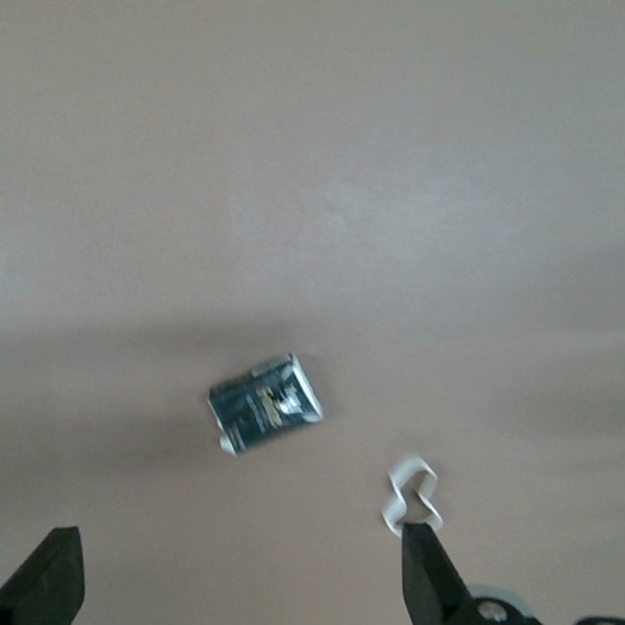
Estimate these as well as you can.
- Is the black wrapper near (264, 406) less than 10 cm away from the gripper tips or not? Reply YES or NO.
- NO
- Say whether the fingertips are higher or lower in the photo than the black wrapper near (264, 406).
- lower
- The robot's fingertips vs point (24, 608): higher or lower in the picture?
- higher
